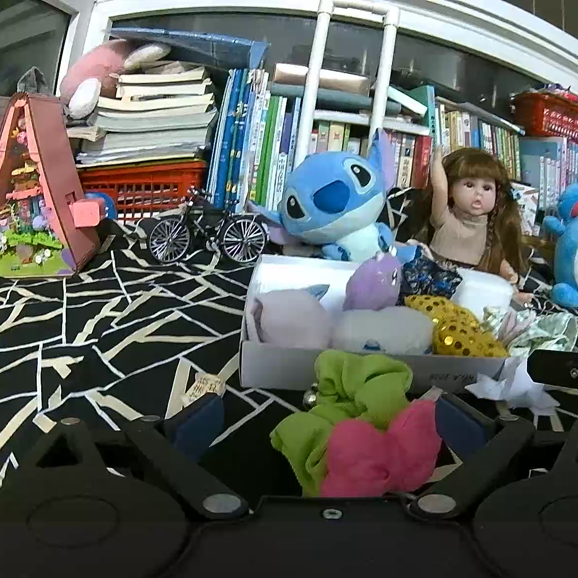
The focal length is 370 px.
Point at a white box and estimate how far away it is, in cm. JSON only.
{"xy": [266, 366], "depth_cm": 23.5}
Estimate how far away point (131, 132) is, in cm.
43.7
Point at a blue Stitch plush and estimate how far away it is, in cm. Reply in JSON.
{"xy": [332, 202], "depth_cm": 45.0}
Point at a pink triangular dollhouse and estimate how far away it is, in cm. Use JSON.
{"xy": [38, 224], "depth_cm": 34.7}
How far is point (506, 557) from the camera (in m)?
0.042
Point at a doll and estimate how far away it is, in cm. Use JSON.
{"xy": [474, 222], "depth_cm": 51.5}
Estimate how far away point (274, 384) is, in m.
0.241
